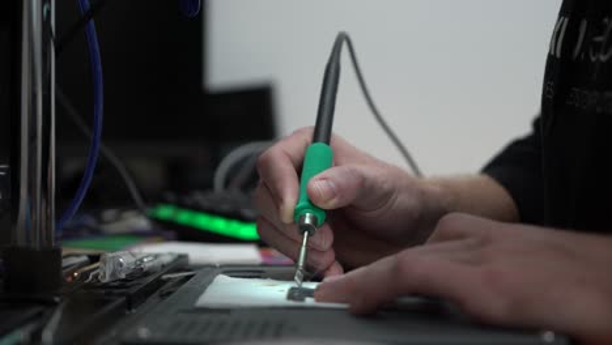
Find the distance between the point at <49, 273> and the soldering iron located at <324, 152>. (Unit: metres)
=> Around 0.233 metres.
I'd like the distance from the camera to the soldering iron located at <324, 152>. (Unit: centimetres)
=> The depth is 73.4 centimetres.
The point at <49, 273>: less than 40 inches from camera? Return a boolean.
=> True
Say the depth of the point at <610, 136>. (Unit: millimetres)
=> I'd estimate 617 millimetres.
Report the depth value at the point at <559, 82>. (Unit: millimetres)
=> Looks like 695 millimetres.
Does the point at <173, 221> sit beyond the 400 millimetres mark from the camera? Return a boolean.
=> True
